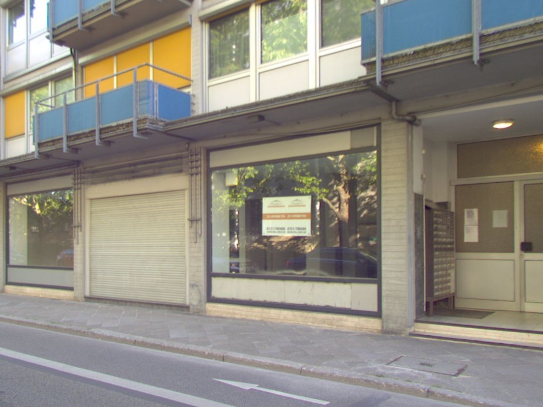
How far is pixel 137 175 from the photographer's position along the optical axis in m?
11.3

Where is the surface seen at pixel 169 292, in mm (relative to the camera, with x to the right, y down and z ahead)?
(-2220, 1876, 10803)

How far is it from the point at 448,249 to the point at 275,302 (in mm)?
3425

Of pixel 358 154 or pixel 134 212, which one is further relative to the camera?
pixel 134 212

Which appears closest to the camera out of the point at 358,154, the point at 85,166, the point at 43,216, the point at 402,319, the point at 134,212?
the point at 402,319

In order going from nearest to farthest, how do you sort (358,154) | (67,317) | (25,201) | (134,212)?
(358,154)
(67,317)
(134,212)
(25,201)

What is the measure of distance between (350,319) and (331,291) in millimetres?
549

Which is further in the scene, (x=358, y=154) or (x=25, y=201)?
(x=25, y=201)

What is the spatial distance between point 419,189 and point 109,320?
239 inches

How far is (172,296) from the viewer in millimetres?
10731

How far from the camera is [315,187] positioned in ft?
49.0

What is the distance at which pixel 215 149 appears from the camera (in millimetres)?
10400

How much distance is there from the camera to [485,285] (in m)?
9.98

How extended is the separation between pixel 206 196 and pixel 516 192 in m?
5.59

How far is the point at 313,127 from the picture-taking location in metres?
9.19

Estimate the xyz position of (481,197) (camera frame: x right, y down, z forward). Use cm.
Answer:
(374, -7, 1012)

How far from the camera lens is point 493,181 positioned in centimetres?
1006

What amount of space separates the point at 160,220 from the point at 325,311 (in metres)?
4.23

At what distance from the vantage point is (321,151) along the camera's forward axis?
9.14 meters

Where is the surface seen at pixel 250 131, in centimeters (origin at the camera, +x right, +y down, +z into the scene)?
(-44, -133, 981)

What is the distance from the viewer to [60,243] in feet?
67.8

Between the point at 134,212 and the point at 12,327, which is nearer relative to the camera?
the point at 12,327

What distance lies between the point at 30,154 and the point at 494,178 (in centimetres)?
1029
